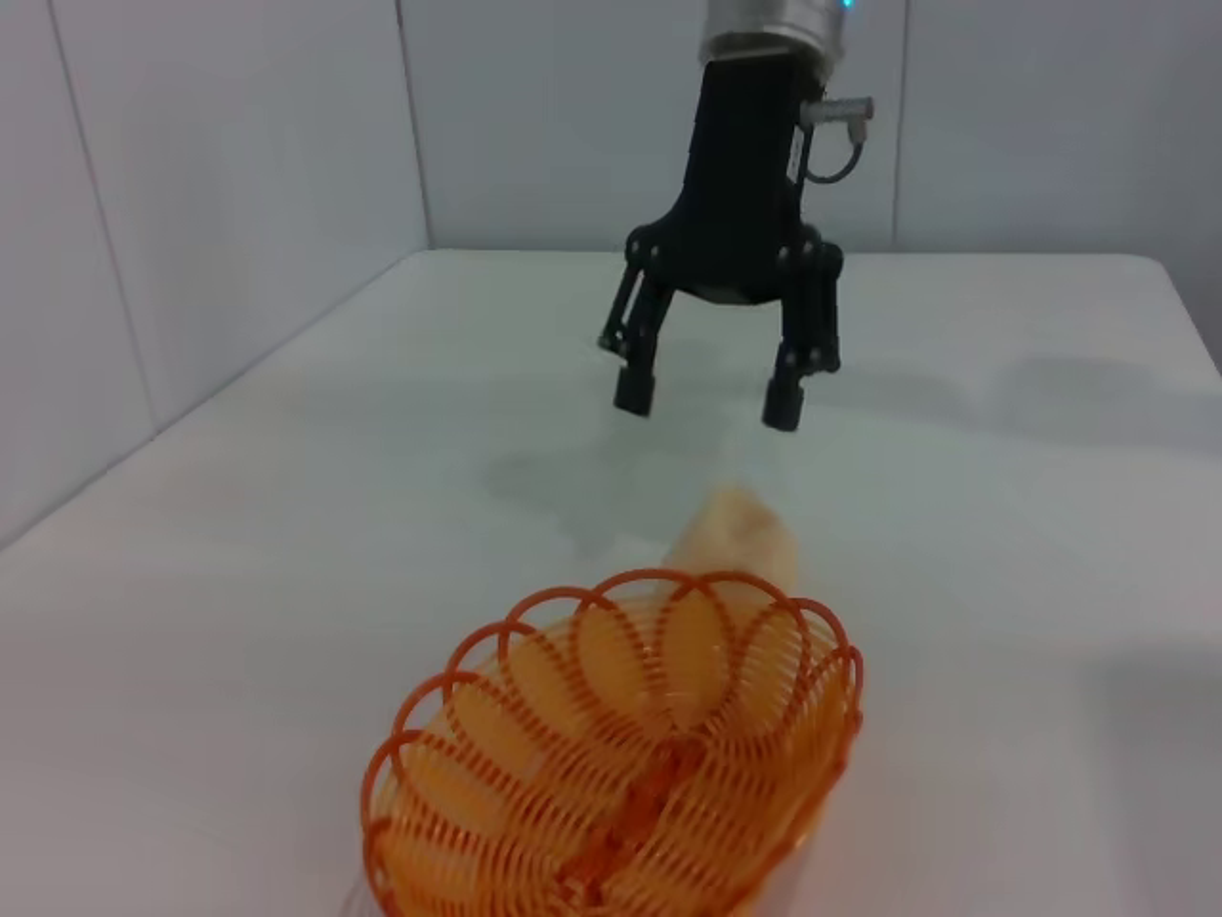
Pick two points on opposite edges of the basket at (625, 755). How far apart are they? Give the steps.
Actual span ≈ 14.8 cm
Edge pixels: (386, 743), (852, 743)
Span in pixels = 852 - 386 = 466 px
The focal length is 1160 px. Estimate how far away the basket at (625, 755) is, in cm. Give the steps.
Distance from the camera = focal length × actual span / span in pixels = 1160 × 14.8 / 466 = 36.8 cm
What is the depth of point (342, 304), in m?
0.87
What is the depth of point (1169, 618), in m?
0.47
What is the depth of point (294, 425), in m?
0.68
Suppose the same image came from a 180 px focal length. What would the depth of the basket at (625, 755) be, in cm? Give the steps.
Distance from the camera = focal length × actual span / span in pixels = 180 × 14.8 / 466 = 5.7 cm
